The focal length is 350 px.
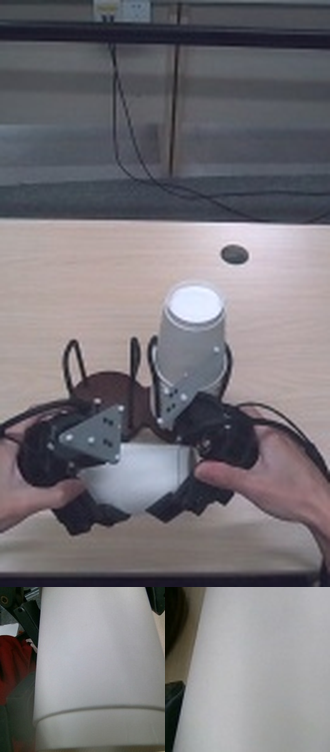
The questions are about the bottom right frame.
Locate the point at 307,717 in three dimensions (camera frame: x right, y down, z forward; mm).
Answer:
(10, 8, 57)

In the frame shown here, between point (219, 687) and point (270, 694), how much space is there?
1.1cm

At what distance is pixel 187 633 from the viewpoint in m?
0.210

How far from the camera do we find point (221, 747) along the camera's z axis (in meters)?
0.063

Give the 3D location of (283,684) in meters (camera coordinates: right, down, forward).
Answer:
(0.006, 0.003, 0.060)

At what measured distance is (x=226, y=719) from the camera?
64 millimetres

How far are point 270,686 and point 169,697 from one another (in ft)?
0.110

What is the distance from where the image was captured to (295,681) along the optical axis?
59 mm

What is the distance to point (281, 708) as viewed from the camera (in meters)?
0.059

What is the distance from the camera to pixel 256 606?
6.5 cm

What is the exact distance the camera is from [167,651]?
20.5cm

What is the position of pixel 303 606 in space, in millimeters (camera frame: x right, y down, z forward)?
(10, -11, 61)

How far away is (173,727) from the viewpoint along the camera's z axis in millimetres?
84

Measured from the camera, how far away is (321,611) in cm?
6.0
